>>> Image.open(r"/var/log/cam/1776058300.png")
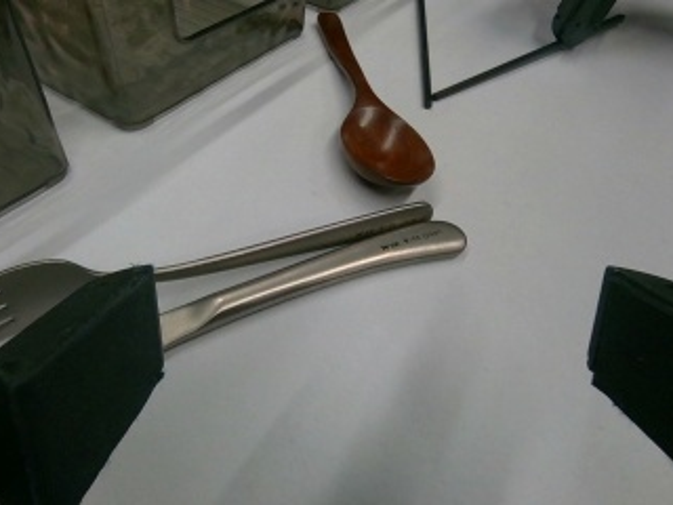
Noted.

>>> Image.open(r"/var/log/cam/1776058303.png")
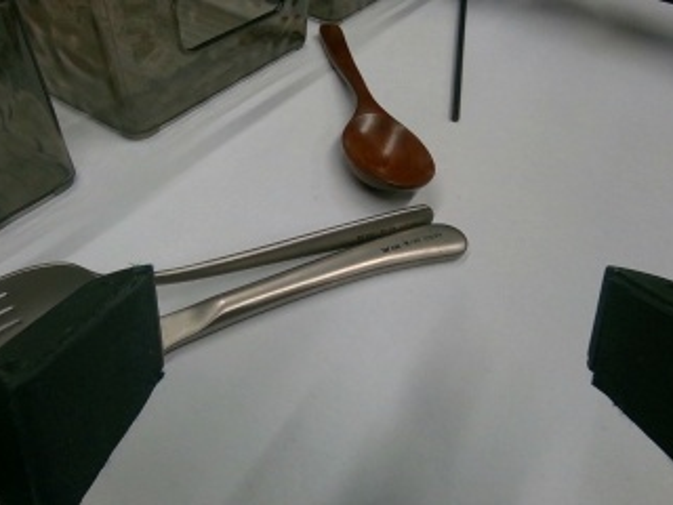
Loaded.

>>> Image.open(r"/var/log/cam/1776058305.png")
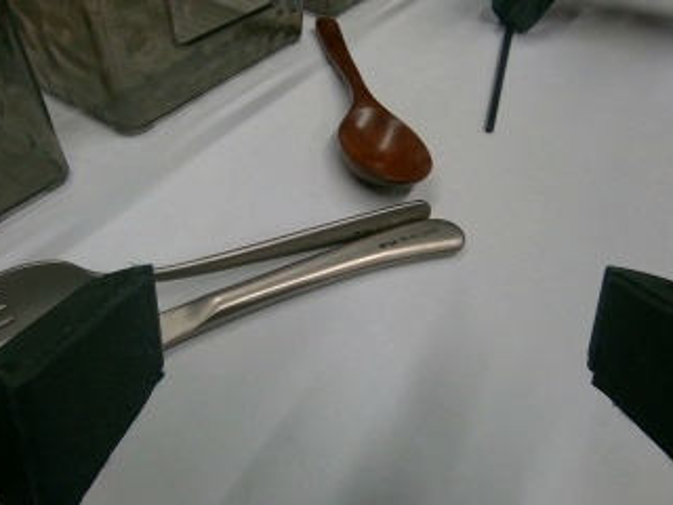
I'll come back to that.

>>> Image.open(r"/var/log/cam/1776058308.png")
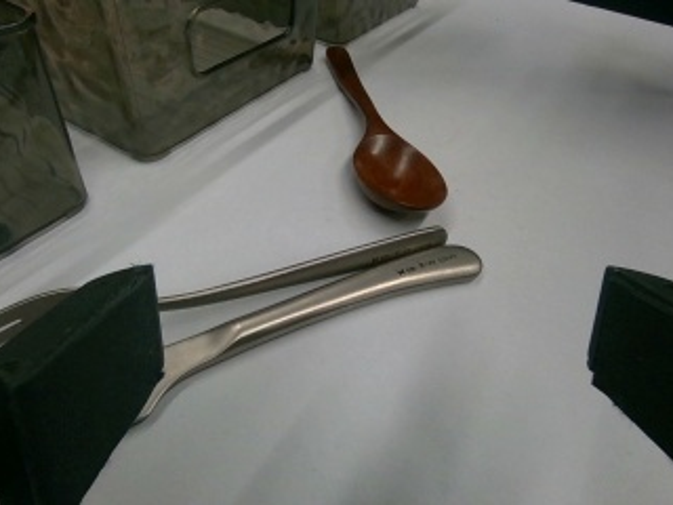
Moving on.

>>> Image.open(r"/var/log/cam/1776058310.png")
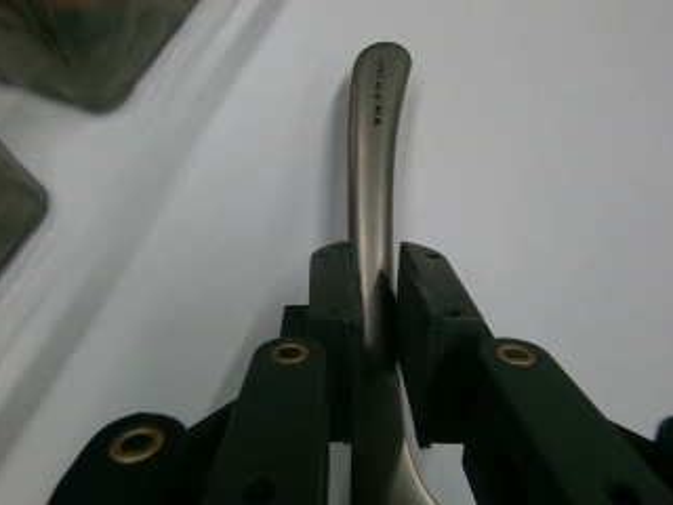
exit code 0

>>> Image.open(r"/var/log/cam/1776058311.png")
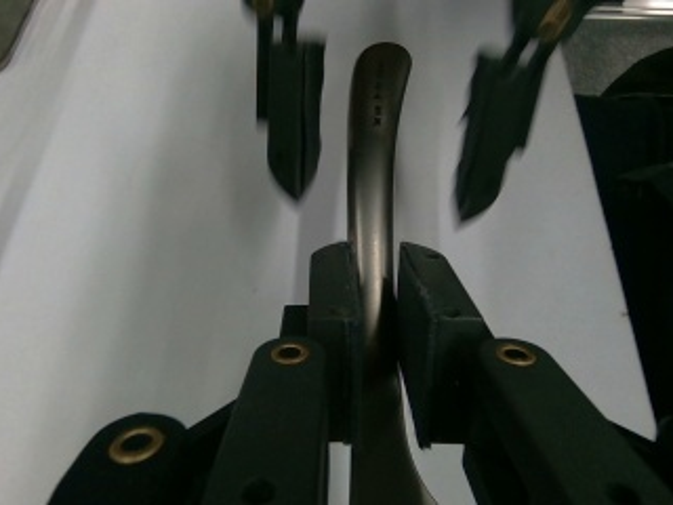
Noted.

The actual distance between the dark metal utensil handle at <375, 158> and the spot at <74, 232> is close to 12.7cm.
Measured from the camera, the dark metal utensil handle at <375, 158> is 11.4cm away.
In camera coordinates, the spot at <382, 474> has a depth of 8.6cm.
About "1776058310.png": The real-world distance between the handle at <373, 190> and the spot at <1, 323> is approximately 10.5cm.
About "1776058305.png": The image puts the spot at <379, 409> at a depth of 14.4cm.
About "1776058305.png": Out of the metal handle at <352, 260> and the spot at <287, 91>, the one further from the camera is the spot at <287, 91>.
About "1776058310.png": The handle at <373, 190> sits 11.0cm from the camera.
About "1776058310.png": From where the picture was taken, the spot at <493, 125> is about 15.2cm away.
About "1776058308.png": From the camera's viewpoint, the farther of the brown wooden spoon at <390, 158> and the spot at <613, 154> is the spot at <613, 154>.
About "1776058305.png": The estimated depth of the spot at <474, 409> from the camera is 14.7cm.
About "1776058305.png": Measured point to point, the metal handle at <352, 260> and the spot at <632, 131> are 21.4cm apart.
